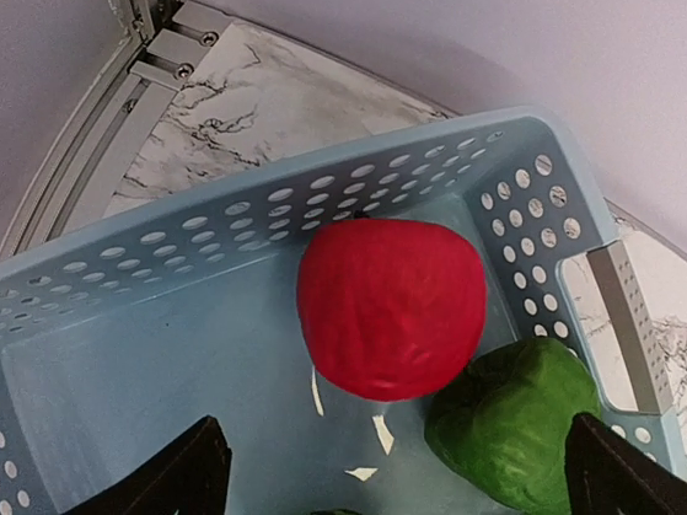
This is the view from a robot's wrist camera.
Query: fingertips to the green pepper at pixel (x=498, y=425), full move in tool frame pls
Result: Right 3.9 centimeters, down 4.1 centimeters and forward 3.6 centimeters
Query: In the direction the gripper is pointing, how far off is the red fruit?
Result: 5.3 centimeters
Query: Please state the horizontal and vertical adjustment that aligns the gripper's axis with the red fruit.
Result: Left 0.1 centimeters and up 1.2 centimeters
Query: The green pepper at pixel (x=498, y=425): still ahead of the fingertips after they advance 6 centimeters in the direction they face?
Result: No
